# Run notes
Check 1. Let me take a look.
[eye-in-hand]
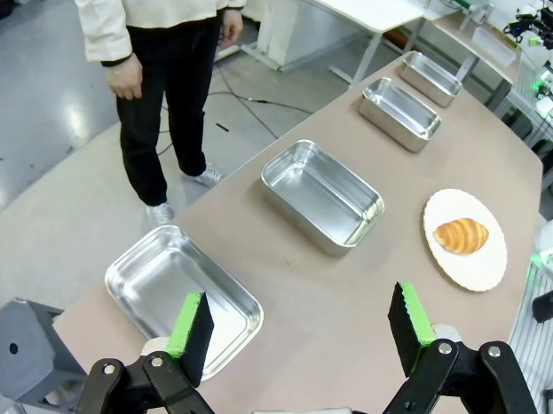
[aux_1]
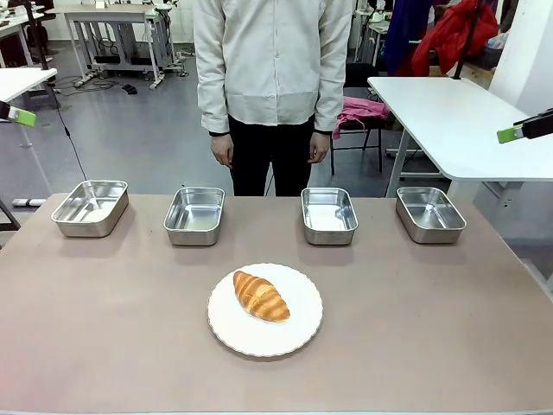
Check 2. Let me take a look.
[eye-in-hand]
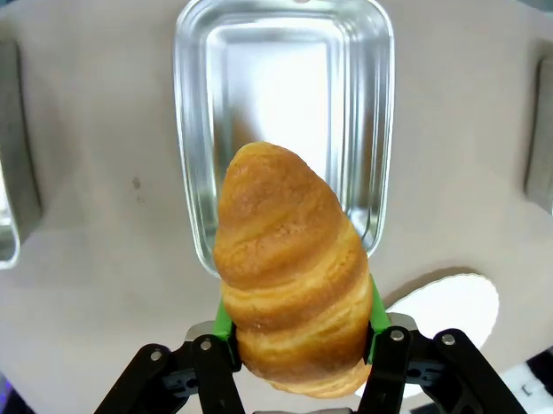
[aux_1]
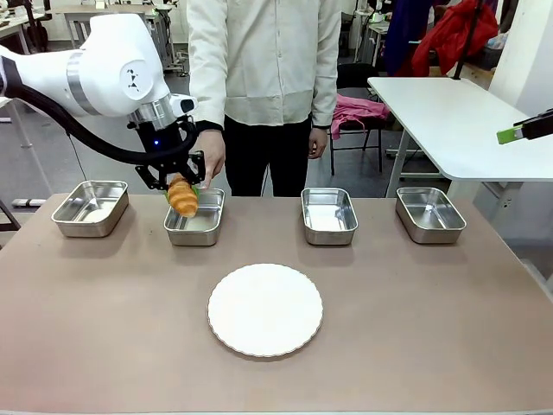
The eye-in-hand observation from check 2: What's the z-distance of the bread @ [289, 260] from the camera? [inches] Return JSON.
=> {"result_in": 4}
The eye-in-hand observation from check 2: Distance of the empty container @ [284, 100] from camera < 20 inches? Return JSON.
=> {"result": true}
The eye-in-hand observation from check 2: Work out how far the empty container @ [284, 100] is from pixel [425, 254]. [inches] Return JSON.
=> {"result_in": 8}
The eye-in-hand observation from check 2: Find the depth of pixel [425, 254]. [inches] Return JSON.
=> {"result_in": 12}
